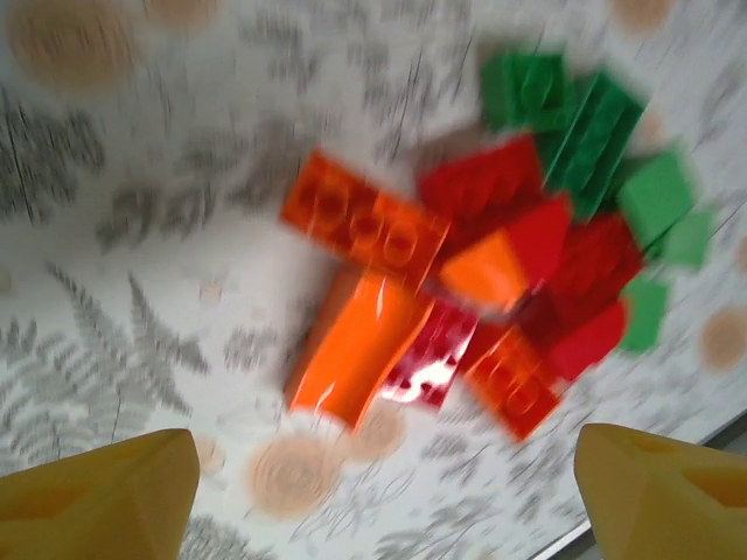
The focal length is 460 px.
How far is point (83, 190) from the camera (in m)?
0.169
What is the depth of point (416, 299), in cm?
17.6
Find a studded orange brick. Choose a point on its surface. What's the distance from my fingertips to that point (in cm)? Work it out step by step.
Where the fingertips would meet: at (386, 447), depth ≈ 9.4 cm
Studded orange brick: at (364, 222), depth ≈ 18.0 cm
Ahead = object depth - fingertip depth = 18.0 - 9.4 = 8.6 cm
Right of the fingertips ≈ -0.7 cm
Down from the fingertips ≈ -5.7 cm
Total distance = √(ahead² + right² + down²) = √(8.6² + (-0.7)² + (-5.7)²) = 10.3 cm
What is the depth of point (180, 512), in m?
0.087
